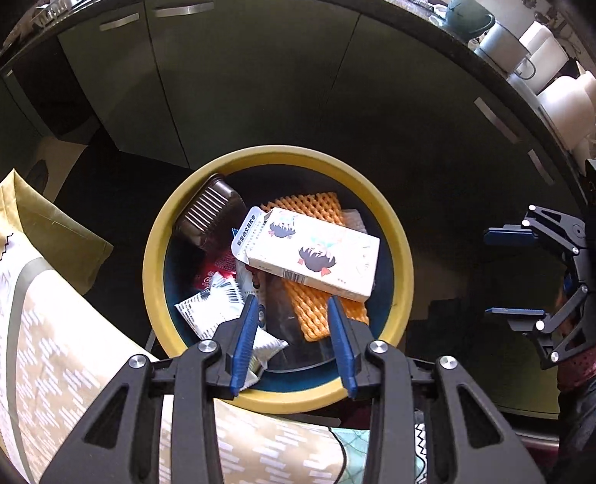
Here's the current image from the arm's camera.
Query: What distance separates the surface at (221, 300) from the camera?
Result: 0.184 m
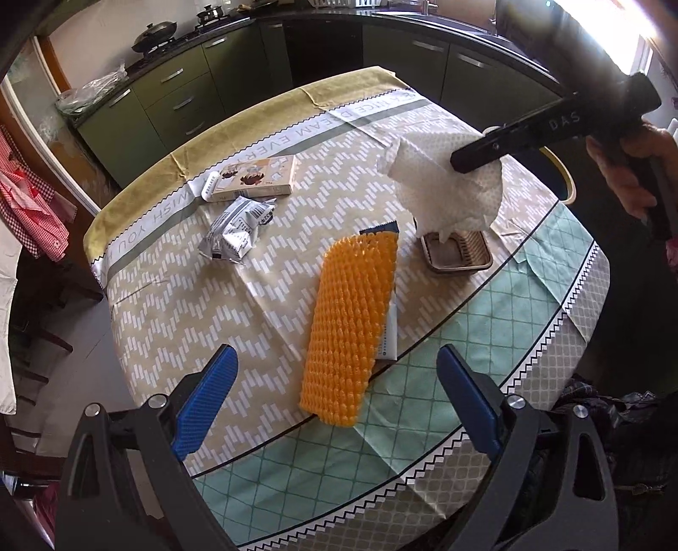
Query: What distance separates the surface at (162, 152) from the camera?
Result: 1.279 m
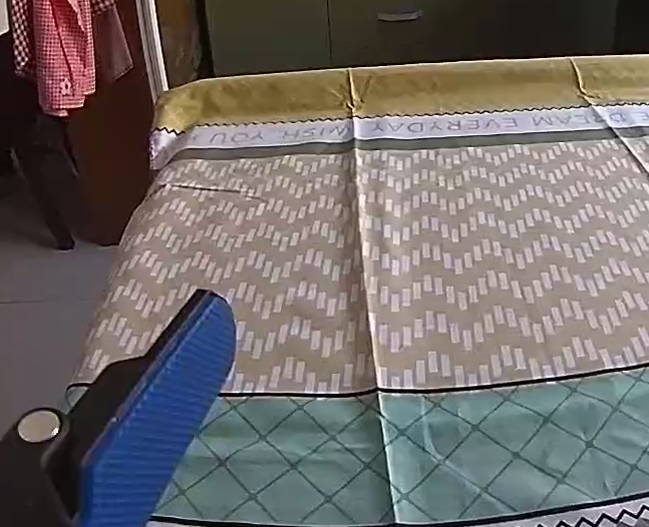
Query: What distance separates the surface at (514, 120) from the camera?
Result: 0.563 m
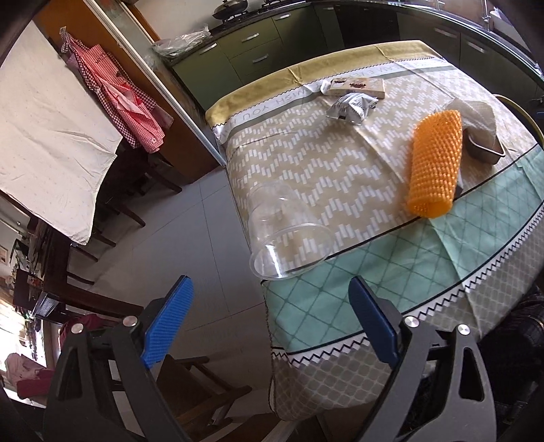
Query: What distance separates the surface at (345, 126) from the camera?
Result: 0.270 m
